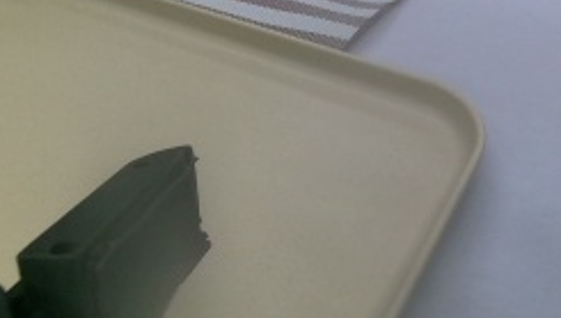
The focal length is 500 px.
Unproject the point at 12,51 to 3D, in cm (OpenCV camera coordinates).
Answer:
(-13.0, -5.4, 26.7)

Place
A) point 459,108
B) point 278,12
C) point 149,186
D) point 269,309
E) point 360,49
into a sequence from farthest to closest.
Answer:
point 278,12, point 360,49, point 459,108, point 269,309, point 149,186

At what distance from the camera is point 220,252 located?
17.1cm

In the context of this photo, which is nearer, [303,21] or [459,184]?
[459,184]

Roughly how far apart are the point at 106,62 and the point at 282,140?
10.4 centimetres

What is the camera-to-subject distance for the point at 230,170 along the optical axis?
0.193 metres

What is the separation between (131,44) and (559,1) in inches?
9.09

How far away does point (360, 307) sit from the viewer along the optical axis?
15.1 cm

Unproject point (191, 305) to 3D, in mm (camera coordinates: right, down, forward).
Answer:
(-26, 44, 160)

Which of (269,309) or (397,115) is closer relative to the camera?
(269,309)

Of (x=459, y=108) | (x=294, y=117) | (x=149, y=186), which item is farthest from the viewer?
(x=294, y=117)

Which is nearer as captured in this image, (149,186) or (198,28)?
(149,186)

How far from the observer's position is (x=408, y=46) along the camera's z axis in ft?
0.781

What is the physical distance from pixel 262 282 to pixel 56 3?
0.221 meters

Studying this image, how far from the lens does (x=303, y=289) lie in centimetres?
15.8

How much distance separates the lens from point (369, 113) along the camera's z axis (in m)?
0.202

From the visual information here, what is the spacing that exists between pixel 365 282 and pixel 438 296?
23mm

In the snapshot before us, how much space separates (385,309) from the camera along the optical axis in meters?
0.148

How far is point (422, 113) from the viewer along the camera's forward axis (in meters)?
0.196

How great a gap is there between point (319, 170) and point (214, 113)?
2.19 inches

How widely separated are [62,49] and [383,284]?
0.653 feet

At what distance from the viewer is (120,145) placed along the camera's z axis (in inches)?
8.25

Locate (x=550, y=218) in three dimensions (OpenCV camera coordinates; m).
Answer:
(0.095, 0.021, 0.164)
